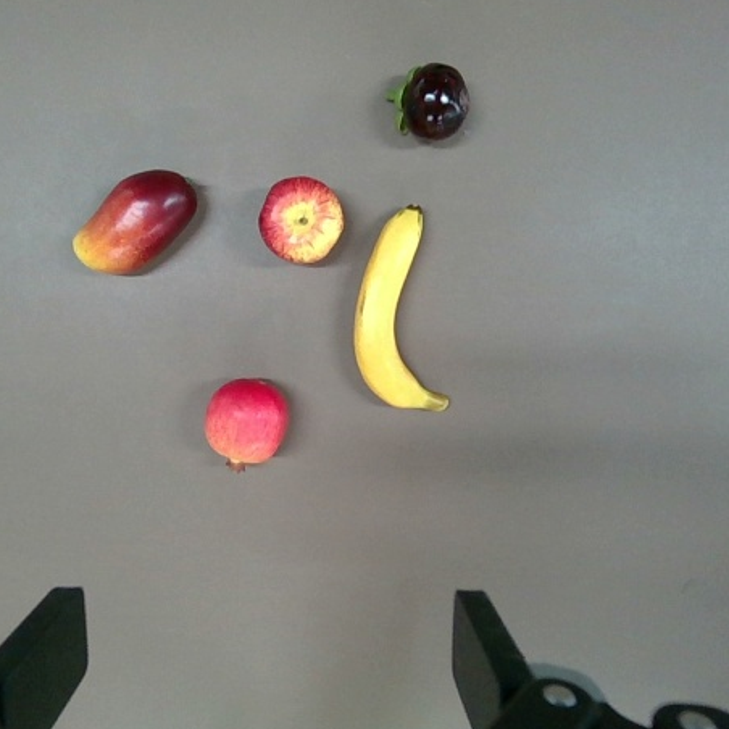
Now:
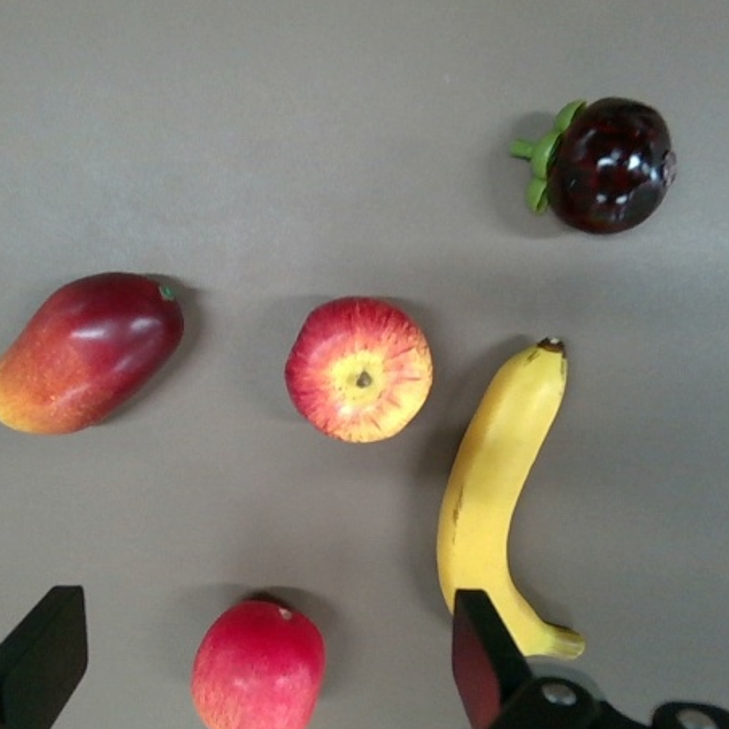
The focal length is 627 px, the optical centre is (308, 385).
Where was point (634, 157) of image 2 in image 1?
[444, 94]
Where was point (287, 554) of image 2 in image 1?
[262, 354]
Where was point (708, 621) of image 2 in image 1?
[521, 384]
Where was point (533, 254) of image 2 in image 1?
[401, 158]
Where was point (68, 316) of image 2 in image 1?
[130, 193]
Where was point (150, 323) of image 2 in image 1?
[179, 198]
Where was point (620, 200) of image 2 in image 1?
[439, 118]
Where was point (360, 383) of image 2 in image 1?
[301, 221]
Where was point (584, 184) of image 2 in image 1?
[419, 109]
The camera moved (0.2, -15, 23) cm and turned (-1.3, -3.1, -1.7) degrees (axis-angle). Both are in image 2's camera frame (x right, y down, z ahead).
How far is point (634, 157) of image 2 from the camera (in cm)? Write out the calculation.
In image 1: (444, 94)
Lens distortion: small
With the camera's turn undone = (444, 94) rotated by (1.3, 3.1, 1.7) degrees = (491, 77)
Shift in x = 491 - 634 = -143 px
Pixels from centre = 491 - 308 = 183 px
Depth = (focal length * move right - pixels from centre * move ahead) / shift = (627 * 0.2 - 183 * 23) / (-143) = (125.4 - 4209) / (-143) = -4083.6 / (-143) = 28.6 cm
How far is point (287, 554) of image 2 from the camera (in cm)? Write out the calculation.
In image 1: (262, 354)
Lens distortion: small
With the camera's turn undone = (262, 354) rotated by (1.3, 3.1, 1.7) degrees = (297, 339)
Shift in y = 339 - 554 = -215 px
Pixels from centre = 339 - 385 = -46 px
Depth = (focal length * move down - pixels from centre * move ahead) / shift = (627 * (-15) - (-46) * 23) / (-215) = (-9405 - (-1058)) / (-215) = -8347 / (-215) = 38.8 cm
